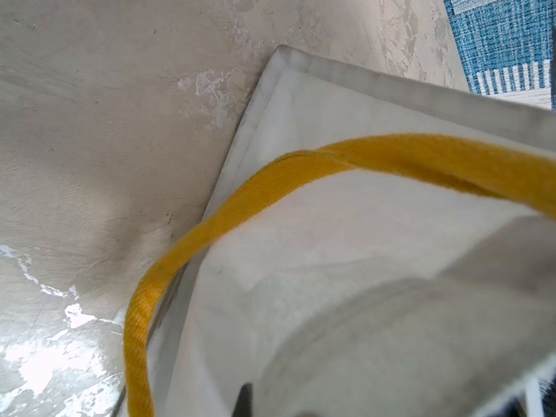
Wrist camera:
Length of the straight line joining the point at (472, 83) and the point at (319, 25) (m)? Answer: Approximately 0.451 meters
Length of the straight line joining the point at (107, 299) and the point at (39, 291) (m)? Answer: Approximately 0.035 meters
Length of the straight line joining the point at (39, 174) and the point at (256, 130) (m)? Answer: Approximately 0.139 meters
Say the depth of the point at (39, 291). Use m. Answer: Approximately 0.153 meters
